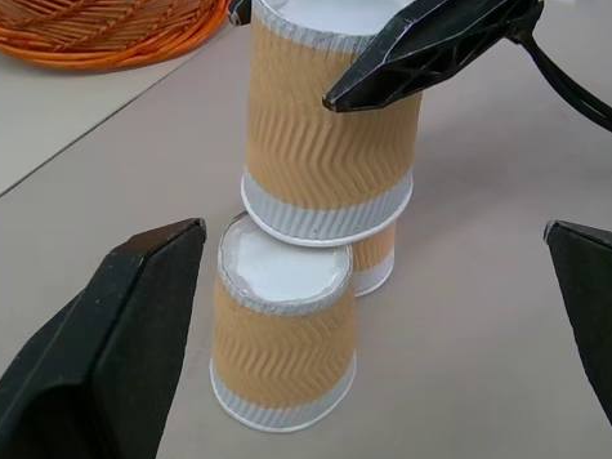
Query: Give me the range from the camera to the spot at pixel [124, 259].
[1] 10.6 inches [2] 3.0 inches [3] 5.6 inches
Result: 2
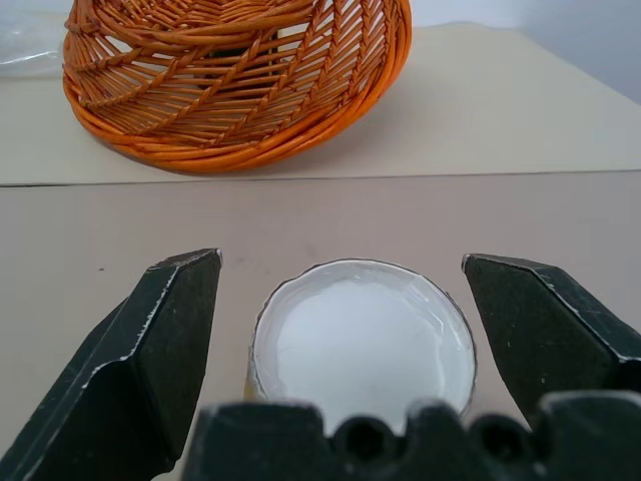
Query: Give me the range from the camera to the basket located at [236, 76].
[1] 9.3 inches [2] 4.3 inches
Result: 1
